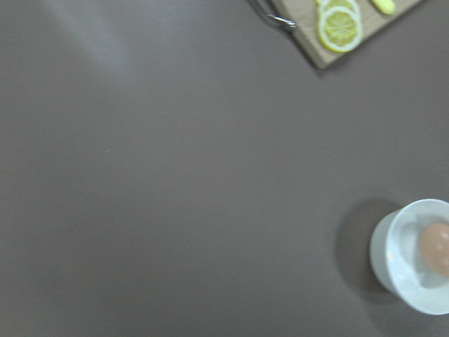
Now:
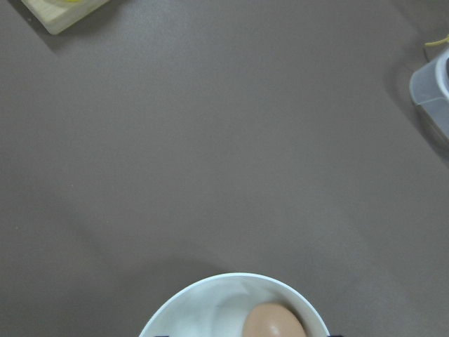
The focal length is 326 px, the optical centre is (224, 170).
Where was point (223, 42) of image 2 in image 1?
[403, 79]
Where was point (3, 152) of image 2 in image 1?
[298, 130]
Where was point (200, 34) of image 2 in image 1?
[391, 74]
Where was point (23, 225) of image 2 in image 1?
[310, 170]
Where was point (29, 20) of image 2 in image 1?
[307, 59]
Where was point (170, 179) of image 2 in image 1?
[379, 153]
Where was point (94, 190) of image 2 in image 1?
[343, 155]
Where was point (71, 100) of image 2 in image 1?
[329, 105]
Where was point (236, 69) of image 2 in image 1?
[410, 95]
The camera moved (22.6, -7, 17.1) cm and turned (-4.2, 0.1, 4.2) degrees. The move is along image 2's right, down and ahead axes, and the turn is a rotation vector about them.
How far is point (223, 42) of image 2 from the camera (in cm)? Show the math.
Same point in image 1: (403, 79)
Lens distortion: small
With the camera's turn undone = (403, 79) rotated by (4.2, -0.1, -4.2) degrees = (399, 39)
Parallax in x = 399 - 223 = 176 px
Pixels from centre = 399 - 224 = 175 px
Depth = (focal length · move right - pixels from centre · move ahead) / parallax = (326 · 22.6 - 175 · 17.1) / 176 = (7367.6 - 2992.5) / 176 = 4375.1 / 176 = 24.9 cm
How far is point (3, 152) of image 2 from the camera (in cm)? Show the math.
Same point in image 1: (298, 130)
Lens distortion: small
With the camera's turn undone = (298, 130) rotated by (4.2, -0.1, -4.2) degrees = (294, 100)
Parallax in x = 294 - 3 = 291 px
Pixels from centre = 294 - 224 = 70 px
Depth = (focal length · move right - pixels from centre · move ahead) / parallax = (326 · 22.6 - 70 · 17.1) / 291 = (7367.6 - 1197) / 291 = 6170.6 / 291 = 21.2 cm
